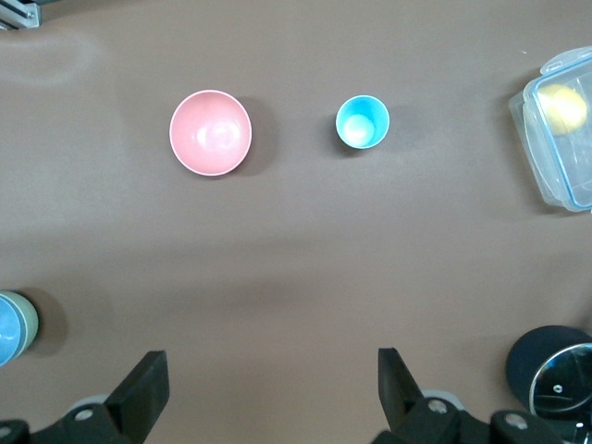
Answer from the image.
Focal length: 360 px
Input: width of the blue bowl at pixel [363, 120]? Give it in millimetres. No need to be exact. Say it as you would aloud.
Output: Eighty-two millimetres
Input: I'd like the distance from the camera to the blue bowl at pixel [363, 120]. Give it in millimetres. No need to be exact. Say it as you would aloud.
Output: Five hundred eighty-seven millimetres
